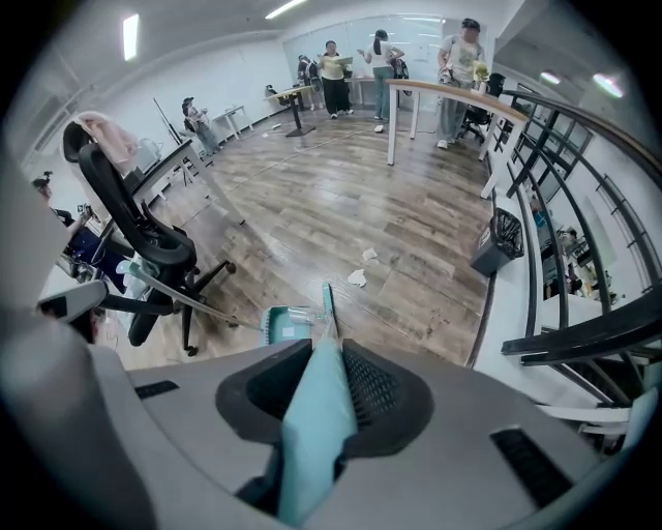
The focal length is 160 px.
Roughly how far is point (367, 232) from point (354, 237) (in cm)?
9.5

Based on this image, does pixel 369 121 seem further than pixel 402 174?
Yes

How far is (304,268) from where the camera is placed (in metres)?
0.92

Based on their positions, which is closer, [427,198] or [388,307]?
[388,307]

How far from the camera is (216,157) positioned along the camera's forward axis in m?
2.63

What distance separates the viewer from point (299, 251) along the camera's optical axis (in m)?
0.99

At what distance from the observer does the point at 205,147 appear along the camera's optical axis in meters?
2.86

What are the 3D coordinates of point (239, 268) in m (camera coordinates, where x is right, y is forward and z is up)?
(-0.633, 1.003, -0.049)

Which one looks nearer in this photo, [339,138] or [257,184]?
[257,184]

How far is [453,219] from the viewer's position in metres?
0.93

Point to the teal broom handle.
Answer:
(311, 436)

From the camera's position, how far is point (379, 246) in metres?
0.92

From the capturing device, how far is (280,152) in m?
1.87

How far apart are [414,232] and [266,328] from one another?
102.0 centimetres

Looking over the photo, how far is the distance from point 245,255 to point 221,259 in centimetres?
23.4

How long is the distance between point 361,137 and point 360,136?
55 millimetres

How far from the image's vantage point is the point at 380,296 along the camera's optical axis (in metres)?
0.78

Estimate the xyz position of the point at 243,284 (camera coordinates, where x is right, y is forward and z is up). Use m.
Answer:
(-0.563, 0.936, -0.146)

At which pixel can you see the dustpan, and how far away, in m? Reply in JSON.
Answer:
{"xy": [281, 324], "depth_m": 0.764}
